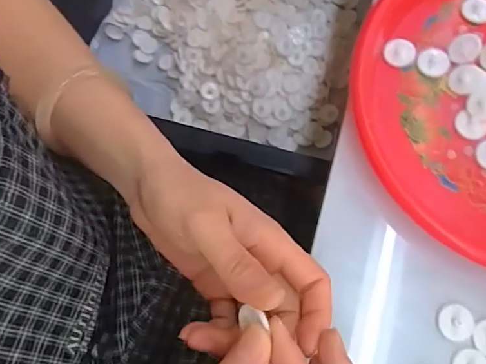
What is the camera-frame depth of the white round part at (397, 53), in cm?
31.8
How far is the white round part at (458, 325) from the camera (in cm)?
26.9
